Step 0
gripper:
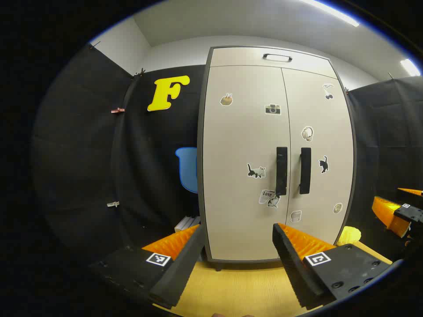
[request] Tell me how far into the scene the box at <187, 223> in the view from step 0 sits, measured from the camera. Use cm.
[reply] ~59.6 centimeters
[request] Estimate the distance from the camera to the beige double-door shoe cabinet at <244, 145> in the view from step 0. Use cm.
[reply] ~38.2 centimeters
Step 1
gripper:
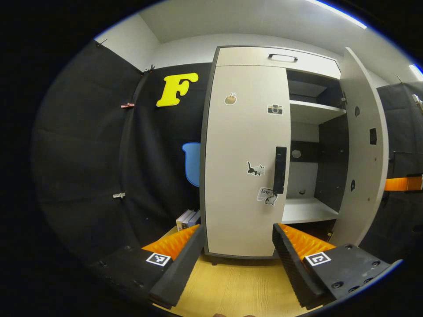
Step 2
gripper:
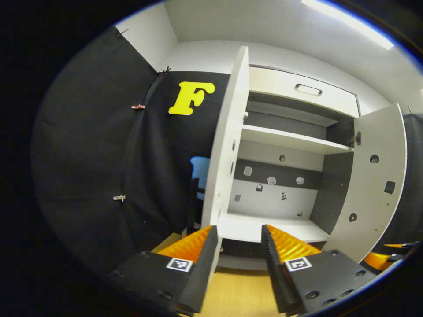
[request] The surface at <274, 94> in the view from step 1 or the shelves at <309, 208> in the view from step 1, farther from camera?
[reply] The shelves at <309, 208> in the view from step 1
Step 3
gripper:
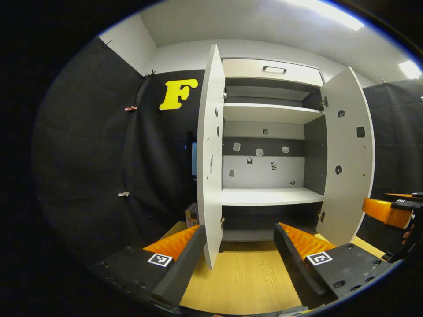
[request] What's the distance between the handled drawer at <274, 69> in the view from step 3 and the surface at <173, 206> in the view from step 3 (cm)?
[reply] ~95.7 centimeters
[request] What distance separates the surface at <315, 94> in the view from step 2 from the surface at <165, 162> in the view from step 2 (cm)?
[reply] ~59.9 centimeters
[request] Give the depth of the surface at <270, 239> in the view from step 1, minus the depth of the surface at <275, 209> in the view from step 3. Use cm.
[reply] -27.1 centimeters
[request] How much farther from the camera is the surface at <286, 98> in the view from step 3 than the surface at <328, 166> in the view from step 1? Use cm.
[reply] 12.6 centimeters
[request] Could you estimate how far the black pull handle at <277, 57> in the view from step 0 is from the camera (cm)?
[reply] ~35.3 centimeters
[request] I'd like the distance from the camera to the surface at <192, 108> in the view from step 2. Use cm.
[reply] ~59.5 centimeters
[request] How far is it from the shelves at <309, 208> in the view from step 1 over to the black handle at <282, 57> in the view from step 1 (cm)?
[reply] ~71.5 centimeters
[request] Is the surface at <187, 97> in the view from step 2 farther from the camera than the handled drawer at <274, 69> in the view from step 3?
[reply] Yes
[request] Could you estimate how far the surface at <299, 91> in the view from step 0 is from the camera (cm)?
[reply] ~34.1 centimeters
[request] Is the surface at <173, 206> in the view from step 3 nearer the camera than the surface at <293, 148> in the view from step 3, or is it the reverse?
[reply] The surface at <293, 148> in the view from step 3
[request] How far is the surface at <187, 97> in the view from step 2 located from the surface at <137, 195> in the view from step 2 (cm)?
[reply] ~58.9 centimeters
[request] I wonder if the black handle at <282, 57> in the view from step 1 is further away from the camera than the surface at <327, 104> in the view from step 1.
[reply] No
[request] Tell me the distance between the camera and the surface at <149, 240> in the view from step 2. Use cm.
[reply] ~61.4 centimeters
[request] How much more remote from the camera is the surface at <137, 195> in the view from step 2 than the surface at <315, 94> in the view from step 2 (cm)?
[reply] ~43.2 centimeters
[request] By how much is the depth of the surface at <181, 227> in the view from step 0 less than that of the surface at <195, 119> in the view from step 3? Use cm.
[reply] 21.7 centimeters
